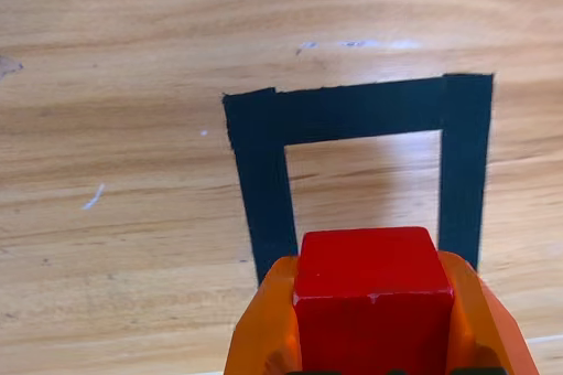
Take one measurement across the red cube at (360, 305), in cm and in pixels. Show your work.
Actual size ≈ 3.9 cm
Edge pixels: (294, 308), (453, 302)
Apparent size = √((453 − 294)² + (308 − 302)²) = 159 px
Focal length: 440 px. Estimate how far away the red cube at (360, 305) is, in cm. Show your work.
Depth = focal length × actual size ÷ apparent size = 440 × 3.9 ÷ 159 = 10.8 cm
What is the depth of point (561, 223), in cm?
19.4
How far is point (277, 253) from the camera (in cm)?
19.1
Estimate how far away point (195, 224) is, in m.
0.182
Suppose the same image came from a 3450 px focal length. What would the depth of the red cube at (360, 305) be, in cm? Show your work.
Depth = focal length × actual size ÷ apparent size = 3450 × 3.9 ÷ 159 = 84.6 cm
